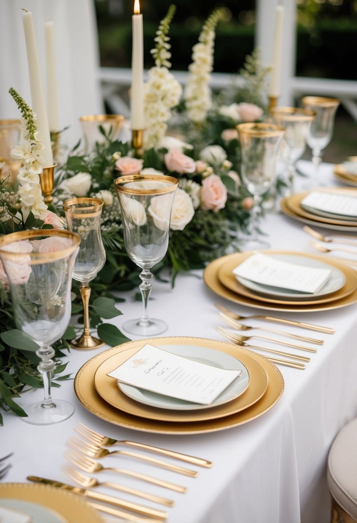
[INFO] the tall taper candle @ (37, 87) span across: 0.02 m
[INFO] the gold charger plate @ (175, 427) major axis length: 0.29 m
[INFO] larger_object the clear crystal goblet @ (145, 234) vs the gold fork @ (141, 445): the clear crystal goblet
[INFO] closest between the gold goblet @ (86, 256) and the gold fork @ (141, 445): the gold fork
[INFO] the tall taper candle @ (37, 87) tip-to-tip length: 0.26 m
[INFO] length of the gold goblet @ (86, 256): 0.23 m
